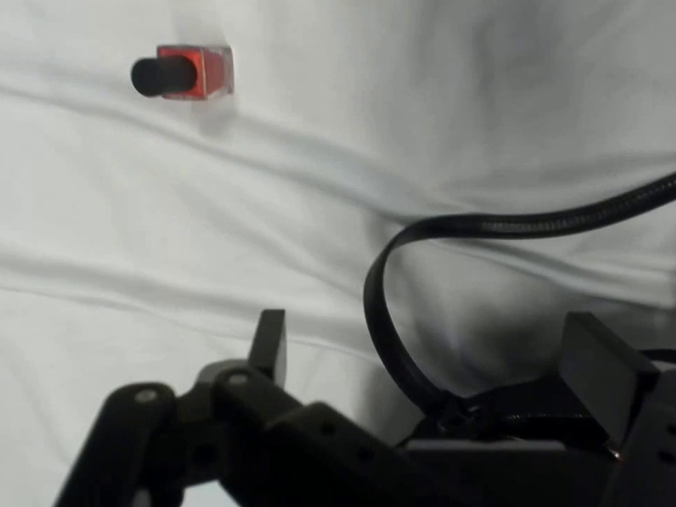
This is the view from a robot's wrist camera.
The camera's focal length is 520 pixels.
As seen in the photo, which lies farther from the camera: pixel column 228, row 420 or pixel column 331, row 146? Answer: Pixel column 331, row 146
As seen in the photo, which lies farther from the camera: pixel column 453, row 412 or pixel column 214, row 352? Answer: Pixel column 214, row 352
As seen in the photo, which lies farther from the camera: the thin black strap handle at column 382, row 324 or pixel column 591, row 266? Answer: Pixel column 591, row 266
